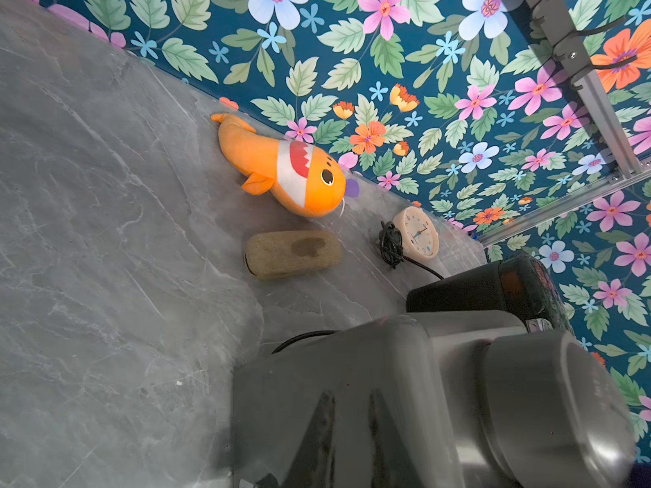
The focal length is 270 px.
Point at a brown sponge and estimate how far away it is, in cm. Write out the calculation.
Position in the image: (281, 254)
Opposite edges: (291, 231), (294, 274)
Span in the image = √((294 − 291)² + (274 − 231)²) = 43 px
Real span ≈ 6.1 cm
Depth = focal length × real span ÷ span in the image = 270 × 6.1 ÷ 43 = 38.3 cm
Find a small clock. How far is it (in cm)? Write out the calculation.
Position in the image: (412, 220)
Opposite edges: (407, 207), (426, 260)
Span in the image = √((426 − 407)² + (260 − 207)²) = 56 px
Real span ≈ 12.3 cm
Depth = focal length × real span ÷ span in the image = 270 × 12.3 ÷ 56 = 59.3 cm
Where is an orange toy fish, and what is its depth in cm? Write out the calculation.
Position in the image: (289, 168)
Opposite edges: (220, 148), (344, 194)
Span in the image = √((344 − 220)² + (194 − 148)²) = 132 px
Real span ≈ 19.1 cm
Depth = focal length × real span ÷ span in the image = 270 × 19.1 ÷ 132 = 39.1 cm
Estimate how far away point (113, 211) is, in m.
0.31
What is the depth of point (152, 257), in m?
0.32
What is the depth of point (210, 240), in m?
0.37
